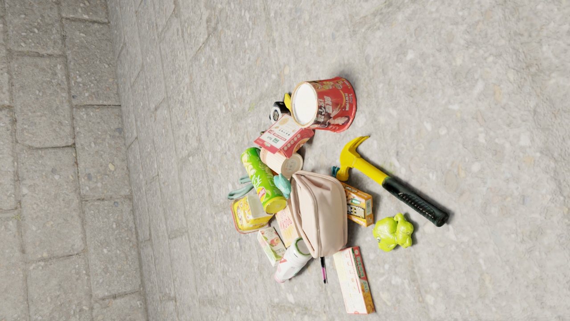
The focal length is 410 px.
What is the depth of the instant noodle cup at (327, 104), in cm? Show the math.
Opposite edges: (289, 104), (356, 104)
Actual span across the view ≈ 16.2 cm
Span in pixels = 356 - 289 = 67 px
Depth = focal length × actual span / span in pixels = 410 × 16.2 / 67 = 99.1 cm
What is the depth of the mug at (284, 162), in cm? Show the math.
Opposite edges: (260, 157), (303, 163)
Actual span across the view ≈ 12.6 cm
Span in pixels = √((303 - 260)² + (163 - 157)²) = 43 px
Depth = focal length × actual span / span in pixels = 410 × 12.6 / 43 = 120.1 cm
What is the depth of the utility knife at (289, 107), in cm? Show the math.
Opposite edges: (288, 92), (301, 127)
Actual span across the view ≈ 10.1 cm
Span in pixels = √((301 - 288)² + (127 - 92)²) = 37 px
Depth = focal length × actual span / span in pixels = 410 × 10.1 / 37 = 111.9 cm
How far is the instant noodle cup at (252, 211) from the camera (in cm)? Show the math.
Opposite edges: (235, 227), (273, 214)
Actual span across the view ≈ 12.6 cm
Span in pixels = √((273 - 235)² + (227 - 214)²) = 40 px
Depth = focal length × actual span / span in pixels = 410 × 12.6 / 40 = 129.2 cm
